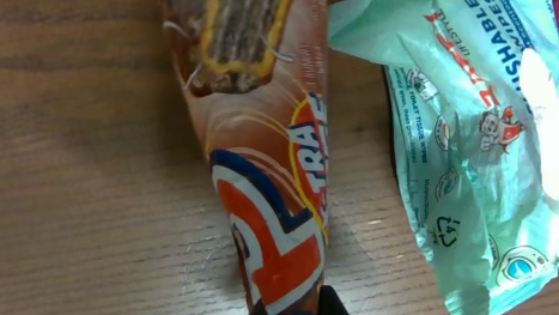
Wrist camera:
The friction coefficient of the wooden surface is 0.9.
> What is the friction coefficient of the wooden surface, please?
0.9
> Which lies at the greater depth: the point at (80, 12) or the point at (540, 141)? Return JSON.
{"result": "point at (80, 12)"}
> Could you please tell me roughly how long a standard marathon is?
About 42.2 kilometres
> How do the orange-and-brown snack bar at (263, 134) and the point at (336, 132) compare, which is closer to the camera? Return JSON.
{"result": "orange-and-brown snack bar at (263, 134)"}
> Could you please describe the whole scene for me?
Two printed packages lie on a brown wooden surface. One is a narrow brown wrapper with orange, white and blue graphics, and the other is a crinkled light green packet of wipes at the right. Dark tips, probably part of a gripper, show at the bottom edge.
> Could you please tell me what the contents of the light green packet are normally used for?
Wiping and cleaning
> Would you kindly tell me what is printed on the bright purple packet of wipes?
The packet of wipes is light green rather than purple.
